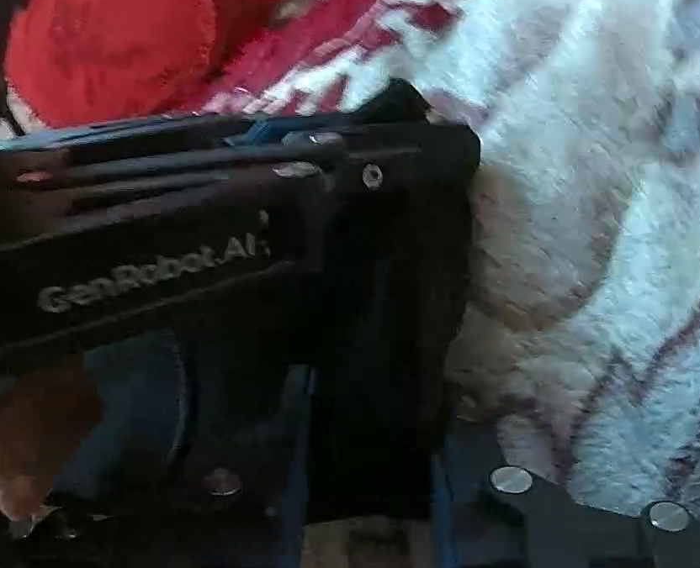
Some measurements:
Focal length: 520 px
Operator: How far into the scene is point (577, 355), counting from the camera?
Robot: 113 mm
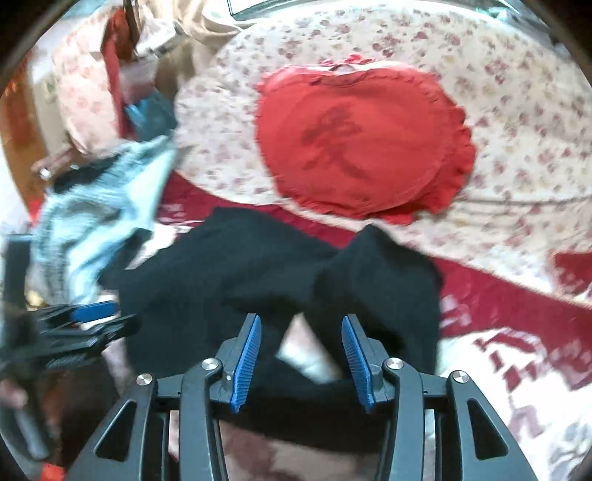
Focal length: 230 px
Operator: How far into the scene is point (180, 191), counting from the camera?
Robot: 491 mm
